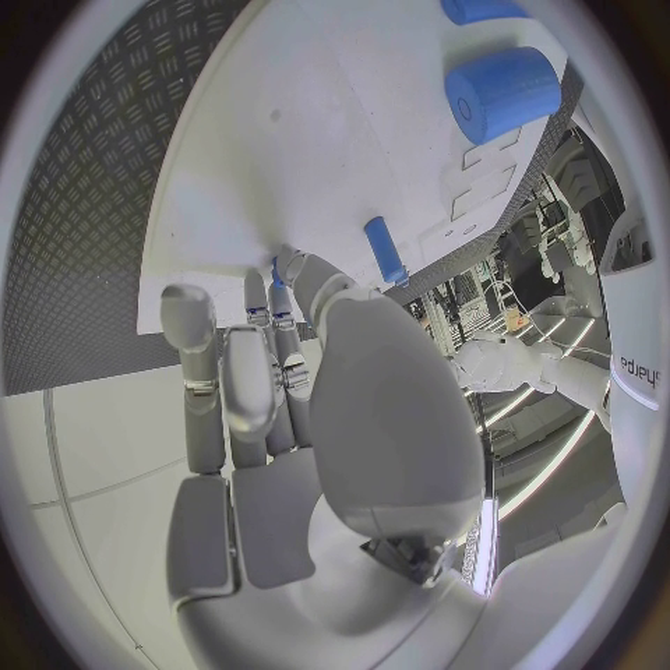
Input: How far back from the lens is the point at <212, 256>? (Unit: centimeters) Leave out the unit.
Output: 11.1
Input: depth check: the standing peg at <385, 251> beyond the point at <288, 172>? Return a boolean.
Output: true
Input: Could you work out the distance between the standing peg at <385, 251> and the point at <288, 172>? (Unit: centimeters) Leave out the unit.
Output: 7.5
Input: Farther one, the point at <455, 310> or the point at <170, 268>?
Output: point at <455, 310>
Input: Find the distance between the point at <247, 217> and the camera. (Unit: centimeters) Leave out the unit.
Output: 9.8
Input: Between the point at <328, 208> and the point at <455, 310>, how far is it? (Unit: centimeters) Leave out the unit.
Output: 82.2
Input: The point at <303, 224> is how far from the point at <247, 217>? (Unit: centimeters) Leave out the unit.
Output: 4.0
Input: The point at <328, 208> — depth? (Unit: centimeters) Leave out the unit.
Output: 11.8
